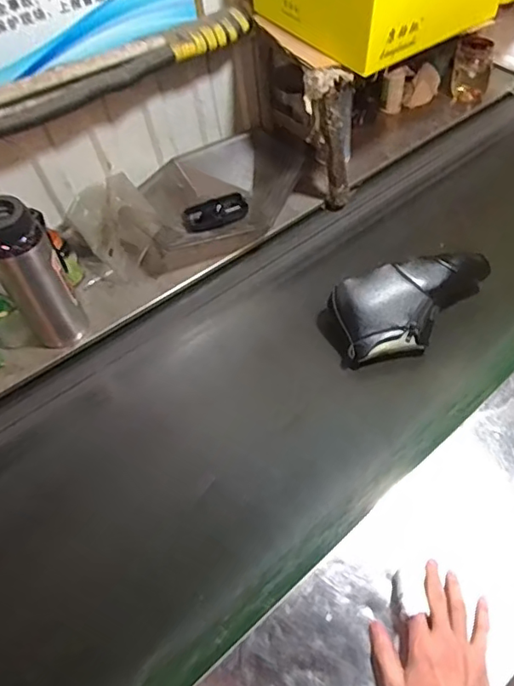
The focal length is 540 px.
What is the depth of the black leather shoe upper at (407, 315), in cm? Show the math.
Edges: (326, 308), (490, 272)
Physical size ≈ 28.4 cm
Size in pixels = √((490 − 326)² + (308 − 272)²) = 168 px
Depth = focal length × physical size / size in pixels = 540 × 28.4 / 168 = 91.3 cm
